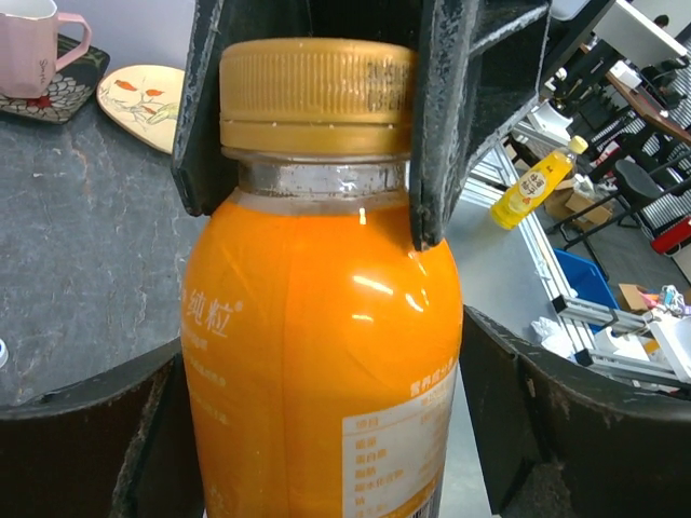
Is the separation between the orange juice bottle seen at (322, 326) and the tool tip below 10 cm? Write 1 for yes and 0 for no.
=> 1
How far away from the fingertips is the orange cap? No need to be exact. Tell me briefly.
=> About 9 cm.
